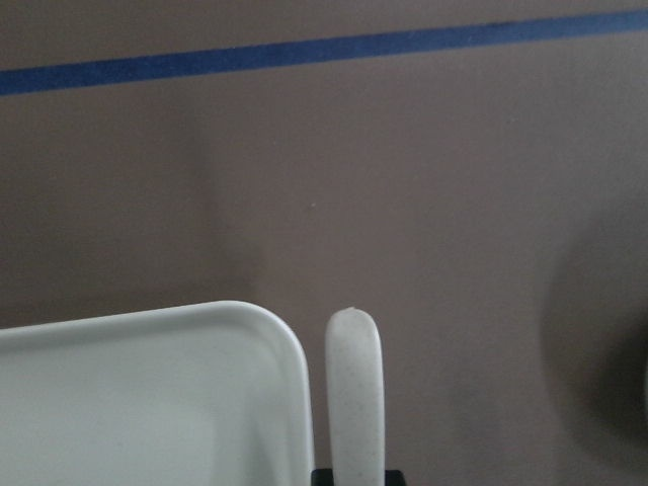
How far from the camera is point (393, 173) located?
215 millimetres

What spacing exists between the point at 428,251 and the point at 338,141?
0.065m

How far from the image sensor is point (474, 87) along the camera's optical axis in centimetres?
22.0

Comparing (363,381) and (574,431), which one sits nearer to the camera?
(363,381)

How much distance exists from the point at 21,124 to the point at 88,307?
7.9 centimetres

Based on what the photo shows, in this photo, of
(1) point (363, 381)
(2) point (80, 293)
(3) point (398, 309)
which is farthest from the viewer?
(3) point (398, 309)

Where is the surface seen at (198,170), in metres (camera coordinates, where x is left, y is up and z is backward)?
(0.054, 0.032, -0.201)

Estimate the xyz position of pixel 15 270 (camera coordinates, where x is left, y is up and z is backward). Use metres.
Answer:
(0.125, -0.010, -0.190)

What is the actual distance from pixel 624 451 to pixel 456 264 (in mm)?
130

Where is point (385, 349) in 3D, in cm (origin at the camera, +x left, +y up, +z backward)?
(-2.8, -4.8, -21.5)

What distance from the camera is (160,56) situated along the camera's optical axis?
0.198 meters

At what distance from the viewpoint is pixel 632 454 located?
9.26 inches

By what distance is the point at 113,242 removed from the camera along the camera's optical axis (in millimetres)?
196

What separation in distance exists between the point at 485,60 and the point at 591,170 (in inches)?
2.97

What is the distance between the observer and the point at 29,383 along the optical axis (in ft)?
0.620

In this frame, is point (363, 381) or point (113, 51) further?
point (113, 51)

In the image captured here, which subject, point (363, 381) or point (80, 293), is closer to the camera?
point (363, 381)

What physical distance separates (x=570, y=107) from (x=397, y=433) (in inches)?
6.94

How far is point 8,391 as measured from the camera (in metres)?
0.188

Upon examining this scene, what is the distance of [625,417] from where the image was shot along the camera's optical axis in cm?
23.4

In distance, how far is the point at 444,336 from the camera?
22.0 cm

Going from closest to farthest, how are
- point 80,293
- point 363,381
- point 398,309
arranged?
point 363,381 → point 80,293 → point 398,309

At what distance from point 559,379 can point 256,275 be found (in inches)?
6.09
